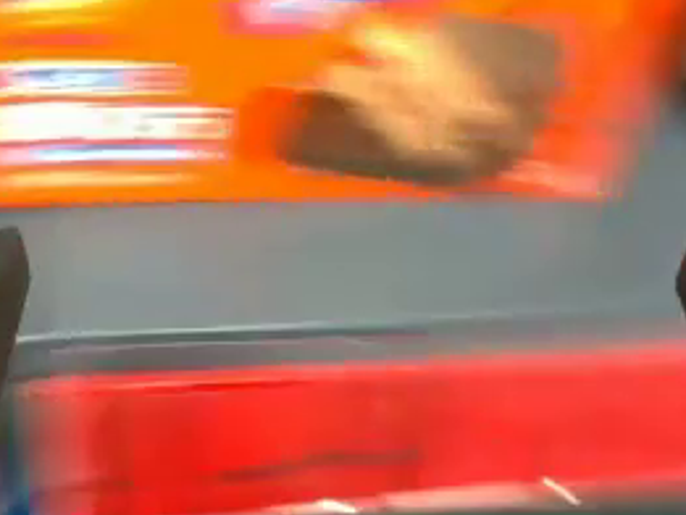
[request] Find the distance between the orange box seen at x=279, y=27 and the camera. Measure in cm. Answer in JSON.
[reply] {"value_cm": 19.4}
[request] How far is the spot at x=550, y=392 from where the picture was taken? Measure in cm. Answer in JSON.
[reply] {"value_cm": 21.0}
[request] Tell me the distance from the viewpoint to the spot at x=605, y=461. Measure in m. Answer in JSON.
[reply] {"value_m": 0.224}
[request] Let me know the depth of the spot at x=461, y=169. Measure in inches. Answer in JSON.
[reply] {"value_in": 9.1}
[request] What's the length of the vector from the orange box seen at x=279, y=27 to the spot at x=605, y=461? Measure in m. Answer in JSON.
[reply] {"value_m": 0.136}
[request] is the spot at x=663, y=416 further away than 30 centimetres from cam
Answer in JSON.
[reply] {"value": false}
